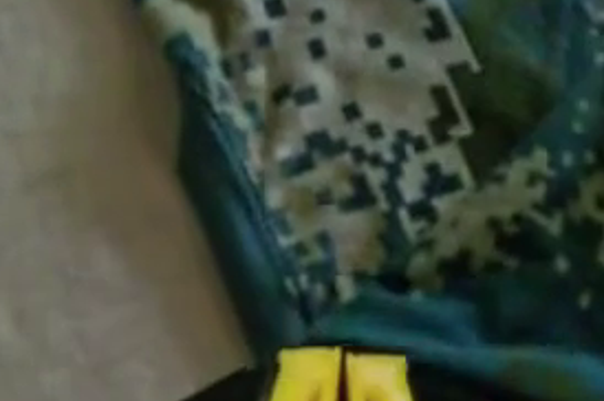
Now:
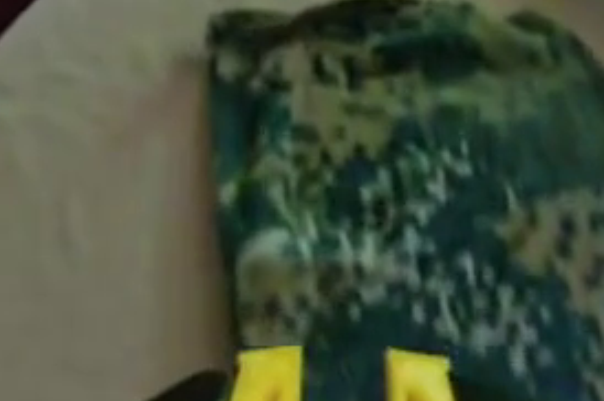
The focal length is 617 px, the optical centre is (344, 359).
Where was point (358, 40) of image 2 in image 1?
out of view
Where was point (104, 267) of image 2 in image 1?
out of view
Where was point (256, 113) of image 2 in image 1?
out of view
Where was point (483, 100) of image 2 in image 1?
out of view
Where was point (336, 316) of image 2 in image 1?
out of view
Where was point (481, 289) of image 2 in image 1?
out of view
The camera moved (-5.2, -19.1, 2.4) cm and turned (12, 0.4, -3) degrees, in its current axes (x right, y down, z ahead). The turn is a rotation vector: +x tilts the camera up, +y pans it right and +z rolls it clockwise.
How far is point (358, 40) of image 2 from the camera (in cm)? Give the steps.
Same point in image 1: out of view, so can't triangulate
Depth ≈ 33.3 cm
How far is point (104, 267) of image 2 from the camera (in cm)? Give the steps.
Same point in image 1: out of view, so can't triangulate
Depth ≈ 27.8 cm
